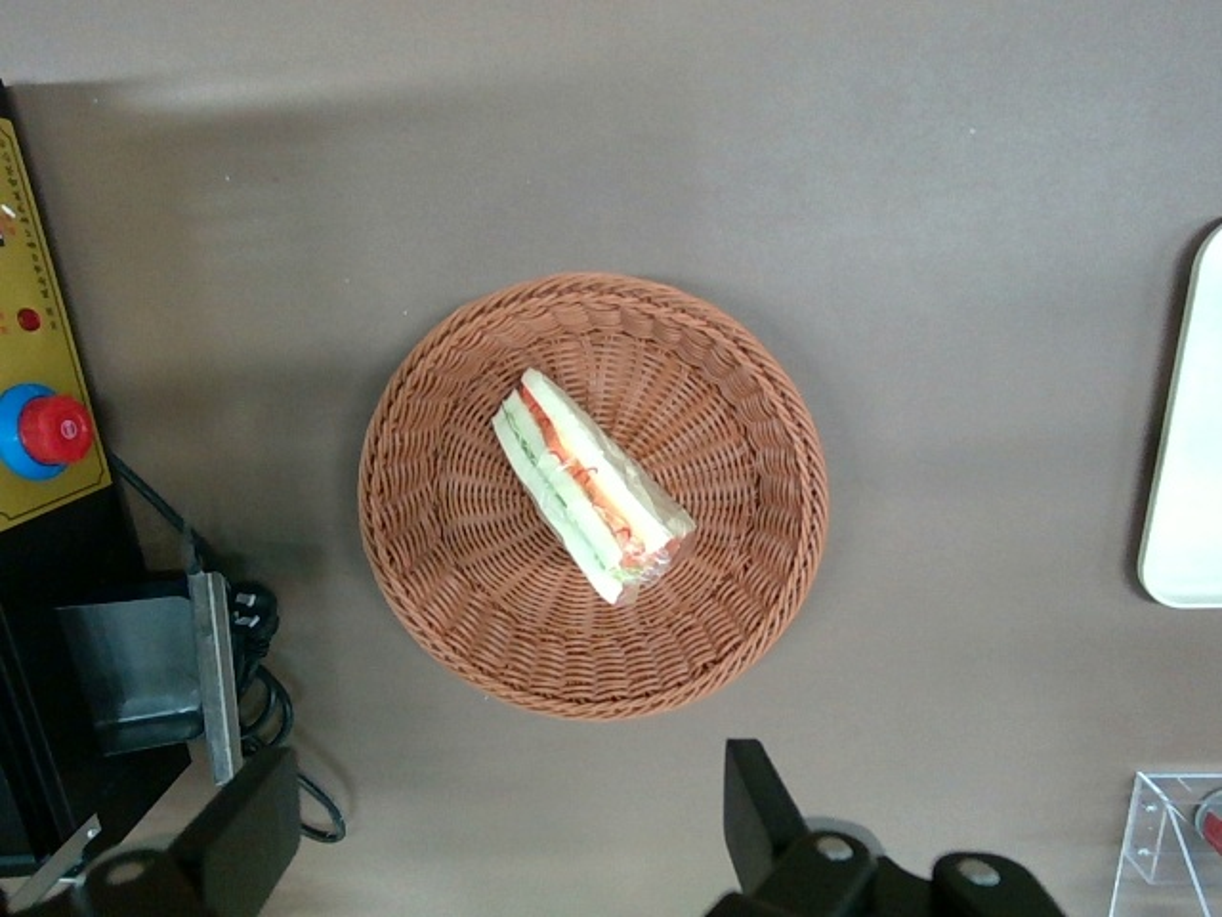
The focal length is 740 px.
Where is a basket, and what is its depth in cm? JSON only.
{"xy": [673, 377], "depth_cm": 47.7}
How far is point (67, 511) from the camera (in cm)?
46.8
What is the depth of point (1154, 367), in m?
0.483
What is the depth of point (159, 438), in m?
0.512
